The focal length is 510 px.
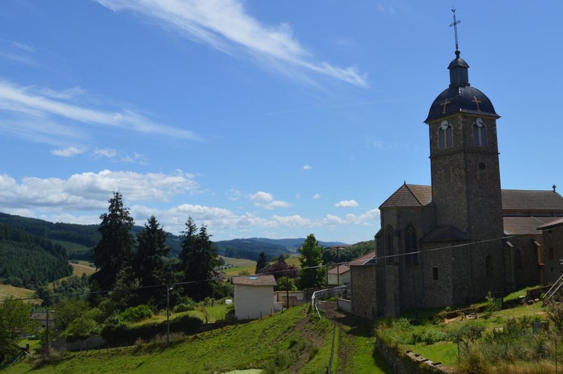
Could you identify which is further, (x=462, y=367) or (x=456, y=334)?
(x=456, y=334)

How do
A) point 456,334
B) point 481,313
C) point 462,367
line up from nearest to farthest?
point 462,367
point 456,334
point 481,313

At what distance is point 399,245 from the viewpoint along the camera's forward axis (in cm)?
3834

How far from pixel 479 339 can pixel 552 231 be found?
23774 mm

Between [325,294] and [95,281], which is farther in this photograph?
[95,281]

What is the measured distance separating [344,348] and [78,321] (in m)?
30.8

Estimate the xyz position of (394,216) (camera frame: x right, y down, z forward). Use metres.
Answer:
(8.60, 2.23, 38.67)

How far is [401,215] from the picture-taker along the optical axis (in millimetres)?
38646

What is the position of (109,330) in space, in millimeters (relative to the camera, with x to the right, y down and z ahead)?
(-15806, 13234, 48674)

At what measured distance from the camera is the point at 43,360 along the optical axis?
47.8 meters

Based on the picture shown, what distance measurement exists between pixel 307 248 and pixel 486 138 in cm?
3350

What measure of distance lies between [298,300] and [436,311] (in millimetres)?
21075

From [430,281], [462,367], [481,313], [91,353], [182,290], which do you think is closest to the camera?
[462,367]

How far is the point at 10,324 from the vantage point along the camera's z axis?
53849 millimetres

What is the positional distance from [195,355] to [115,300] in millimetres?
18840

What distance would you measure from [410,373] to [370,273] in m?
18.2

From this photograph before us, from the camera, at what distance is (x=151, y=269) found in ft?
195

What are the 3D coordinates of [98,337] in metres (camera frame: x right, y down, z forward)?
(-16.96, 14.01, 49.19)

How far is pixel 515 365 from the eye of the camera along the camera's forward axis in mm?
15518

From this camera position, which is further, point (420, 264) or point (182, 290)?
point (182, 290)

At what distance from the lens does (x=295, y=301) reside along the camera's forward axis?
53756 mm

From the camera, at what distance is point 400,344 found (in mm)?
24024

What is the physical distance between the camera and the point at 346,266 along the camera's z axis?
63404 mm
